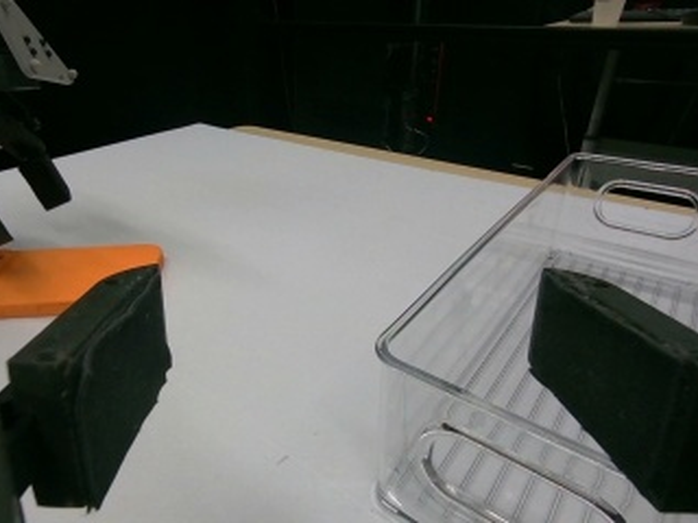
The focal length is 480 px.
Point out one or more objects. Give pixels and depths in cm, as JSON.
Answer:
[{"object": "case", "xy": [31, 282], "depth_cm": 29.2}]

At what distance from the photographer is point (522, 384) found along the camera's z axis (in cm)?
23.9

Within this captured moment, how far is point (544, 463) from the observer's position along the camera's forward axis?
122mm

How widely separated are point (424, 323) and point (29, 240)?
353 millimetres

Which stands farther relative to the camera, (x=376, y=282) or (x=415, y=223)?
(x=415, y=223)

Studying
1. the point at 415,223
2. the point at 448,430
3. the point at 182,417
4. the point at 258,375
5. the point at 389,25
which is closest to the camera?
the point at 448,430

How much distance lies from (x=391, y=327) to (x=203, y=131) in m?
0.60

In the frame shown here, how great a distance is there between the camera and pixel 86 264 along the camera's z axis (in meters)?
0.32

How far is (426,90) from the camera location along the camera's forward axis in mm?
2127

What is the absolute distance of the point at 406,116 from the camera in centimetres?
211.2

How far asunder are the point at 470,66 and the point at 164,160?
1707 mm

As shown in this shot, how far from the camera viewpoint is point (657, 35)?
0.95 m

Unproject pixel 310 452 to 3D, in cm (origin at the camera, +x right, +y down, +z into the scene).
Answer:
(-1.7, 8.1, 20.1)

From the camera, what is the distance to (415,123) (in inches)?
85.01

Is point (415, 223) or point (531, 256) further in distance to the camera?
point (415, 223)

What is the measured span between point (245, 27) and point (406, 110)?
0.85 m

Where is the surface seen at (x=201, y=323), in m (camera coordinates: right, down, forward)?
(-0.089, 0.037, 0.278)

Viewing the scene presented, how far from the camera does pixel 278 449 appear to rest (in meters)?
0.20
